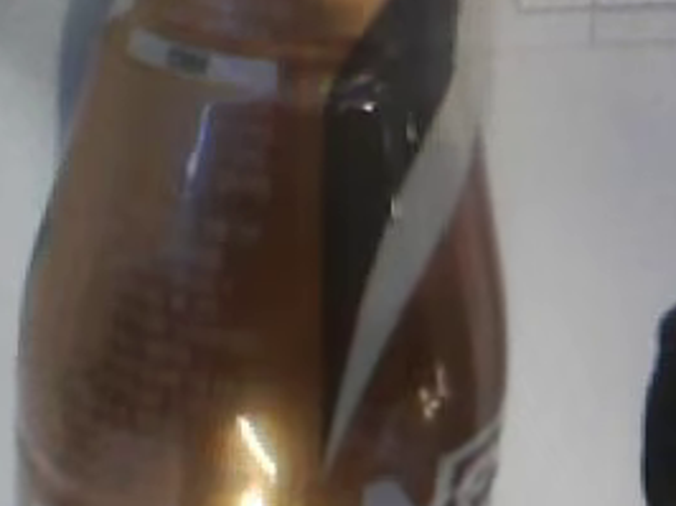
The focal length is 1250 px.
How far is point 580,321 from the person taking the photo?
0.628 feet

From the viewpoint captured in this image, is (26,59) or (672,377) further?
(26,59)

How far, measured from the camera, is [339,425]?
130mm

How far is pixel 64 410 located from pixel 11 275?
0.048 meters

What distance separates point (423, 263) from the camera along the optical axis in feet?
0.423

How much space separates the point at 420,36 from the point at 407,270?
2.4 centimetres

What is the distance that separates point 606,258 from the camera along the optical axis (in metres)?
0.186

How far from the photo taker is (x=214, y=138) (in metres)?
0.122

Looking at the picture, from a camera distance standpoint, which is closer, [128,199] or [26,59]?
[128,199]

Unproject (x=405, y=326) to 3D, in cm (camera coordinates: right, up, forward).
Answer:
(0.7, -0.7, 12.9)

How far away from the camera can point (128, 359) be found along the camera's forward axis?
0.428ft

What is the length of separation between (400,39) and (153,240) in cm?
3.2

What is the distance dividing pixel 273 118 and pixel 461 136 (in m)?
0.022

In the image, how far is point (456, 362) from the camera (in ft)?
0.444

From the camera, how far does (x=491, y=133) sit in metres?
0.174

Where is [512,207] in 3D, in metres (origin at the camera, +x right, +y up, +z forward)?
(0.025, 0.007, 0.181)

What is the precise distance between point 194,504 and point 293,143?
3.9 centimetres

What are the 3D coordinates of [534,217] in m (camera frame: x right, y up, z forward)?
(0.028, 0.005, 0.182)

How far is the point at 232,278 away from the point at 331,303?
0.010m

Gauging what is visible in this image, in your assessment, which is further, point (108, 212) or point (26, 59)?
point (26, 59)

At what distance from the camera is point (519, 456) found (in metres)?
0.203
